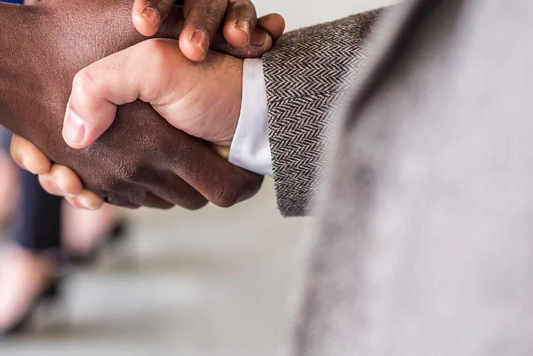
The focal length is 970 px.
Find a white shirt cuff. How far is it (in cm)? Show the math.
Pixel: (252, 122)
Endpoints: (252, 170), (253, 59)
Apparent size = sqrt((253 - 252)**2 + (170 - 59)**2) = 111 px
Real size ~ 10.1 cm
Distance = focal length * real size / apparent size = 970 * 10.1 / 111 = 88.3 cm
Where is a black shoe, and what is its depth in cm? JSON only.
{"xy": [23, 321], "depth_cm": 165.1}
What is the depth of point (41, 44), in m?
0.872
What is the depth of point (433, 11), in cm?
62.1
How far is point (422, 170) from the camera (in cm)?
62.3
